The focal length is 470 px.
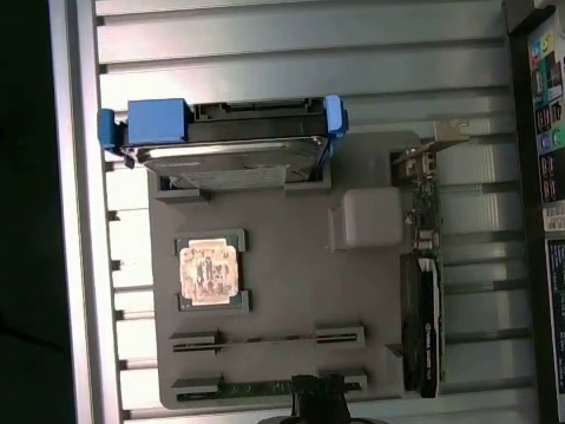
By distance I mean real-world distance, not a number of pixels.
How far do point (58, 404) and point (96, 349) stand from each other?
98.9 centimetres

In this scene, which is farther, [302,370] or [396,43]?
[396,43]

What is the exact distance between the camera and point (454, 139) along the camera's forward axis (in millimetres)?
251

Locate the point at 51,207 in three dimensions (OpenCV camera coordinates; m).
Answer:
(-0.595, -0.012, 1.201)

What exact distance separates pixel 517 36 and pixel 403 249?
0.188m

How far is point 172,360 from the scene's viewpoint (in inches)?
14.08

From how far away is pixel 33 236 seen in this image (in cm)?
119.6

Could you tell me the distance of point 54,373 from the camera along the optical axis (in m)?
1.175

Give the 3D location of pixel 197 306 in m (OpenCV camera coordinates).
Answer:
(-0.064, 0.071, 0.349)

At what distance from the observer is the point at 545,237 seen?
35.3 cm

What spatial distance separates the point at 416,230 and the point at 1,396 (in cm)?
127.9

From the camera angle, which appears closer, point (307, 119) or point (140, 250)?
point (307, 119)

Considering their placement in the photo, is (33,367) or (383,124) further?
(33,367)

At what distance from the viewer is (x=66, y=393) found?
3.844ft

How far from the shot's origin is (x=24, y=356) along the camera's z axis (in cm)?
118.0

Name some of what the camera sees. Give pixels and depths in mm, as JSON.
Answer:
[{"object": "grey holder tray", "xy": [280, 279], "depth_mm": 361}, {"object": "square processor", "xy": [209, 272], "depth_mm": 349}, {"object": "ram", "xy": [256, 390], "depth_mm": 352}, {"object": "upright expansion card", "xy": [422, 302], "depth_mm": 287}]

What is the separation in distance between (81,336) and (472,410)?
0.318 metres

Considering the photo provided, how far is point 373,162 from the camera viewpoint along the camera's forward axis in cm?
36.8
